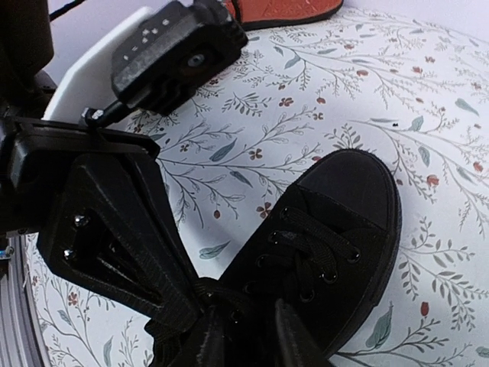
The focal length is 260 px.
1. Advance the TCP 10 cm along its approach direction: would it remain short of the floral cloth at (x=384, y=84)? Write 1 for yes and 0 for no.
1
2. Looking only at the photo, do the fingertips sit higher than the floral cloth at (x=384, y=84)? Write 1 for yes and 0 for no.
0
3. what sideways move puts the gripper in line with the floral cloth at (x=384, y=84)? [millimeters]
158 mm to the right
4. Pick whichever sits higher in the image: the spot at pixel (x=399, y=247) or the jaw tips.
the spot at pixel (x=399, y=247)
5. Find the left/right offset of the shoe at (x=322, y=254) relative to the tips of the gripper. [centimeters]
3.9 cm to the right
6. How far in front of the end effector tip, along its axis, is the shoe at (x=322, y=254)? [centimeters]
3.9 cm
